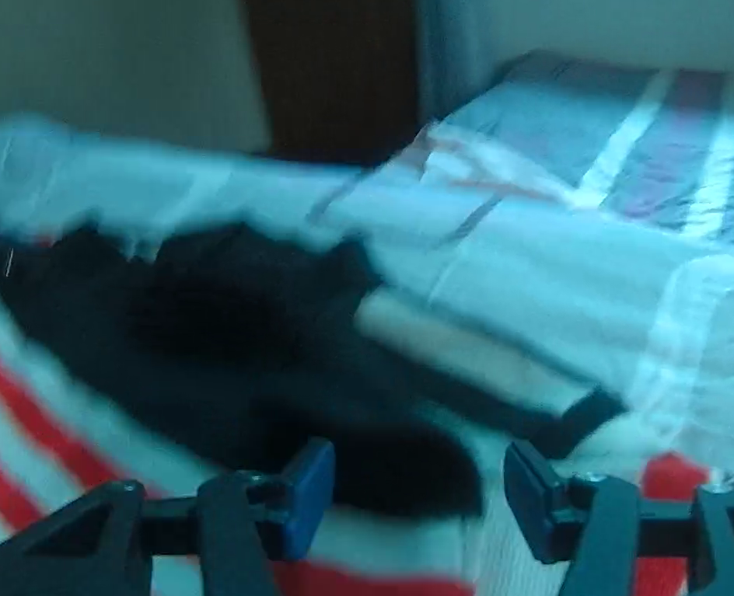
1. Tell me: the surface at column 189, row 5 or the surface at column 637, row 64, which is nearer the camera?
A. the surface at column 189, row 5
B. the surface at column 637, row 64
B. the surface at column 637, row 64
2. Is the surface at column 347, row 279 more than 50 cm from where the picture was taken?
A. No
B. Yes
A. No
3. Report the depth value at the surface at column 279, row 263.
A. 31 cm
B. 17 cm
A. 31 cm
